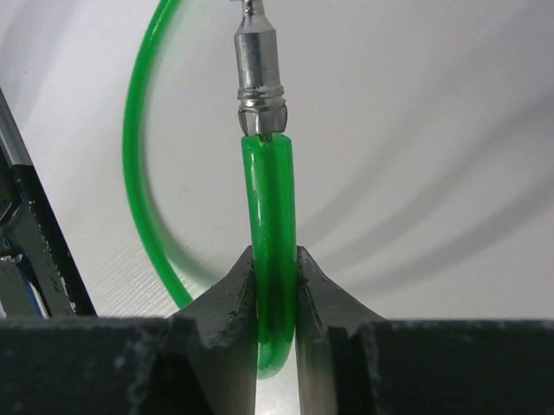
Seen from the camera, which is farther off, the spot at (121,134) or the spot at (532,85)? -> spot at (121,134)
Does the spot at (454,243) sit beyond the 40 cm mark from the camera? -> nope
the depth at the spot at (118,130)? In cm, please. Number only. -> 32.7
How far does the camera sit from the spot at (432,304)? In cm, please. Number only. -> 20.7
